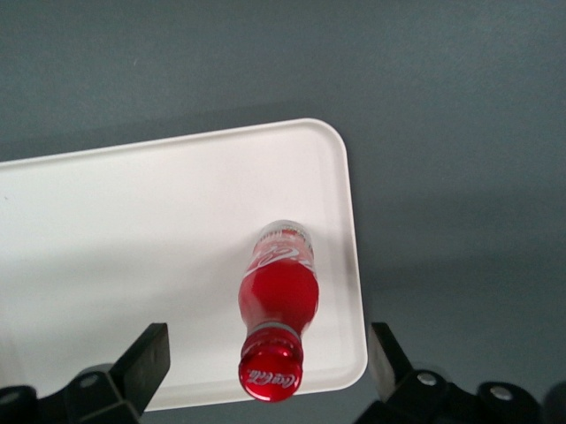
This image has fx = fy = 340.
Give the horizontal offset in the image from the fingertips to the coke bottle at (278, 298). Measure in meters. right 0.004
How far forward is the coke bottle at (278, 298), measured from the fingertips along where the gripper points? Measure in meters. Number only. 0.038
